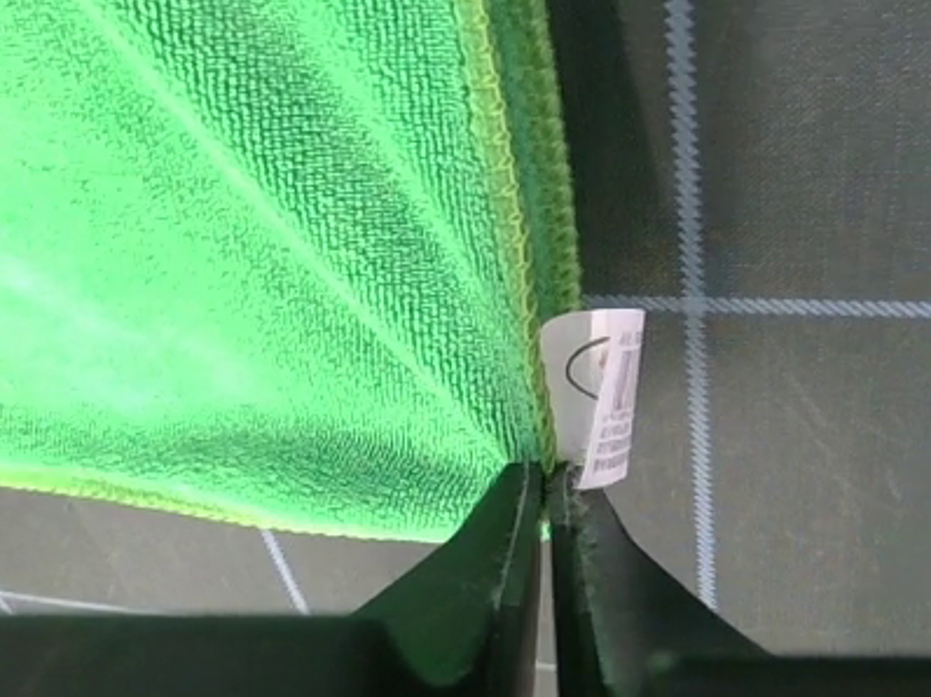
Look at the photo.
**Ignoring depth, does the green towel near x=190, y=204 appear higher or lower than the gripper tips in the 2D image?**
higher

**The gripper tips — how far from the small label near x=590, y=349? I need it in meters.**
~0.03 m

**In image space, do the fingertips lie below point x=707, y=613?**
no

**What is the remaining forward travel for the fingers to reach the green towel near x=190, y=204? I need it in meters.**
~0.03 m

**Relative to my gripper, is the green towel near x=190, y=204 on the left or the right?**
left

